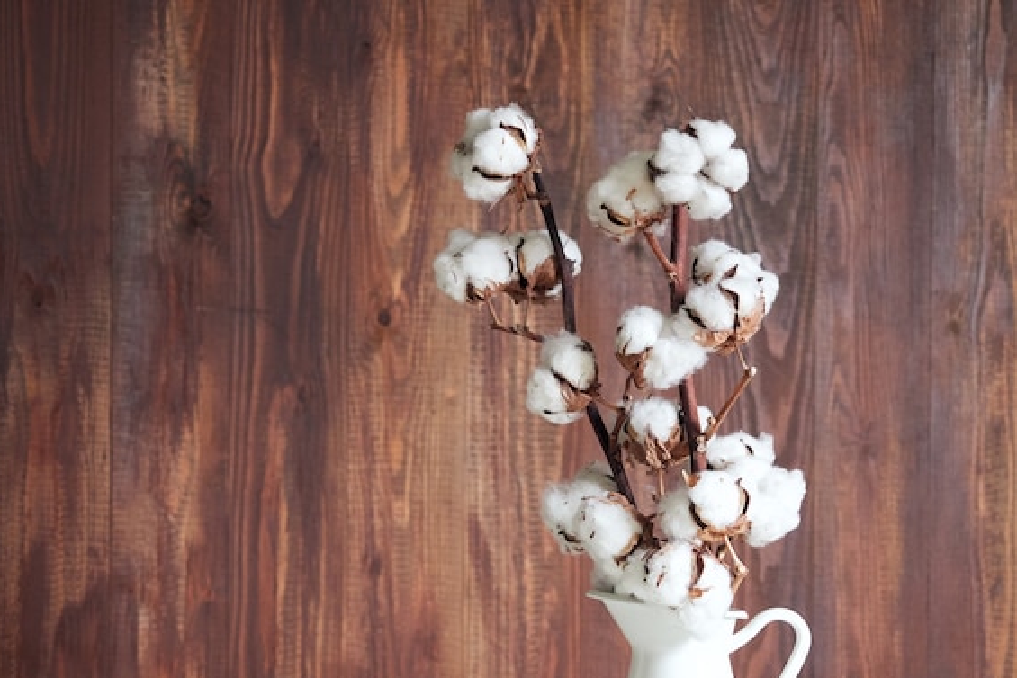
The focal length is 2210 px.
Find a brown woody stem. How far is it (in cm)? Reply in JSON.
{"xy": [571, 326], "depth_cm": 174.7}
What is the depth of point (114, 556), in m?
2.045
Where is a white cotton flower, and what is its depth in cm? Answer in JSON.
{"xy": [728, 295], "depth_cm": 166.5}
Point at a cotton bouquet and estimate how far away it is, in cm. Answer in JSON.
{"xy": [647, 353], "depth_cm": 167.9}
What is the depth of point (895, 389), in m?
2.086
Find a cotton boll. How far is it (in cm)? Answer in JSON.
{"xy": [494, 151], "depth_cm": 168.8}
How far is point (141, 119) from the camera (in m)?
2.042
